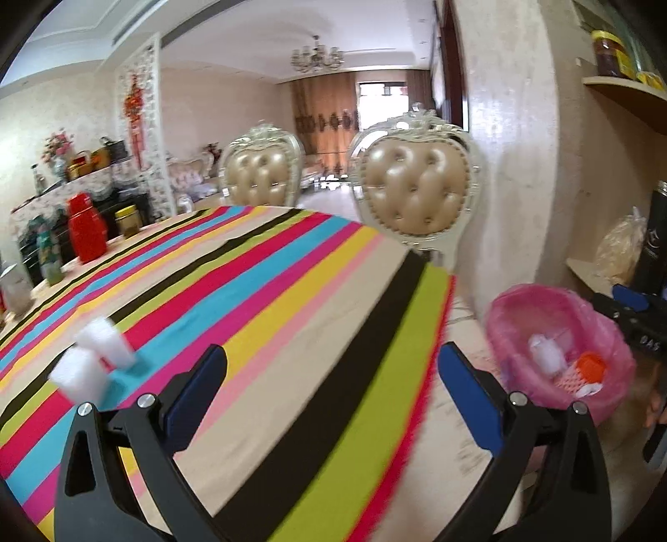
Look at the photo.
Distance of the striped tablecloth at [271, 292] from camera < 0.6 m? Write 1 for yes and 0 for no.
1
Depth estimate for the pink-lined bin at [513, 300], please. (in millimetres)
It's about 286 mm away.
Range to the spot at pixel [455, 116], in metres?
The spot at pixel [455, 116] sits about 1.673 m away.
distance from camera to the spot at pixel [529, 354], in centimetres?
19.8 cm or so.
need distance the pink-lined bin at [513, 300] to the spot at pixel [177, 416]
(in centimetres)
Close to 37.0 cm.
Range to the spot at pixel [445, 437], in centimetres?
16.1 cm, roughly.
